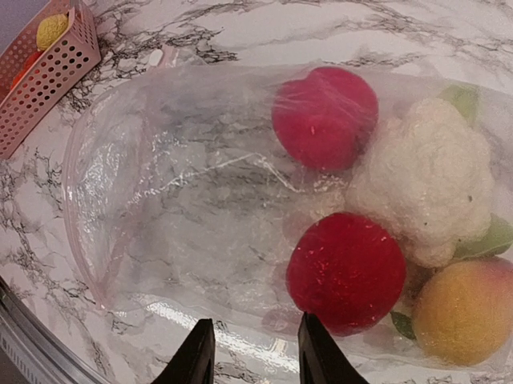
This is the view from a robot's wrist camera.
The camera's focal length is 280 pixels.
Checking alignment with the large red fruit at pixel (346, 271): does the arm go left or right? Tell me briefly.
Answer:
Right, judging by the image.
how far left right up down to get on the pink basket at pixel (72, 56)
Answer in cm. Roughly is fine. Tell me briefly.
Answer:
25cm left and 12cm up.
Along the line the hand is pointing, how far ahead of the fingertips does the large red fruit at pixel (346, 271) lie (cm)? Roughly is fine. Answer in a sentence.
Answer:
That'd be 4cm.
